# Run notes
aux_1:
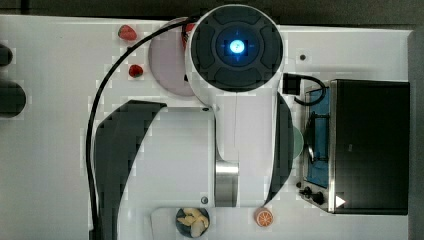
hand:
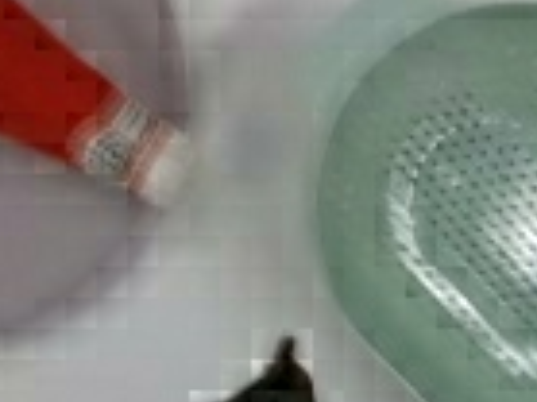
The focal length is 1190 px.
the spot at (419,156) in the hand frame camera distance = 54 cm
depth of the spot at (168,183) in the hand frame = 54 cm
